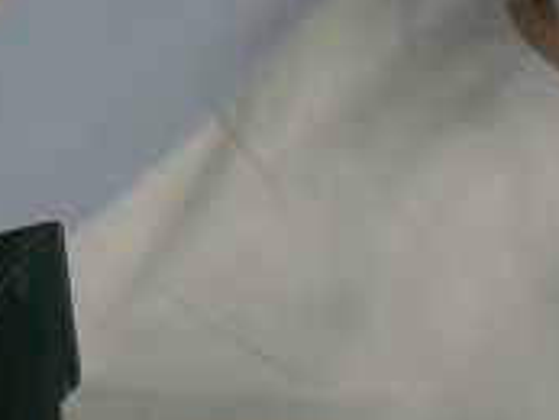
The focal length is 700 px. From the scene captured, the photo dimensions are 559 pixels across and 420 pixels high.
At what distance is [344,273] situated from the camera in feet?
0.75

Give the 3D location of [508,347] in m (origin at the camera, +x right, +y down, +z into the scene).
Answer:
(0.070, 0.042, 0.208)

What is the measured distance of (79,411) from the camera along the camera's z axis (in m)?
0.20

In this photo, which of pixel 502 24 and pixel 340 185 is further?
pixel 502 24

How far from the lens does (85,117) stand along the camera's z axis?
0.936ft

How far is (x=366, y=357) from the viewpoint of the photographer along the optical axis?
20.9cm

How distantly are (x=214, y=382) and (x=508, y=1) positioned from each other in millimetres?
231

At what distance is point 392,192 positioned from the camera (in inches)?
9.92

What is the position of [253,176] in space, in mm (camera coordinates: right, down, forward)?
(-9, -12, 260)

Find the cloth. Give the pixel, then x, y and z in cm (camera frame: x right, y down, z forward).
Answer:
(444, 324), at (5.2, 3.6, 21.4)

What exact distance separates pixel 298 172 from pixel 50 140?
0.10 metres

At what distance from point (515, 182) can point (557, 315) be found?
2.27 inches

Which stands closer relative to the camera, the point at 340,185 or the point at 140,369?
the point at 140,369

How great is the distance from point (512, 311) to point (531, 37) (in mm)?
150

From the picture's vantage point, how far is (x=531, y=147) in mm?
263

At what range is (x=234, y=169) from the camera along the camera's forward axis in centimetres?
26.3

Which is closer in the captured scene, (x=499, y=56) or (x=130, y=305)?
(x=130, y=305)

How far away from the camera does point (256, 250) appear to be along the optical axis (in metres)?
0.24
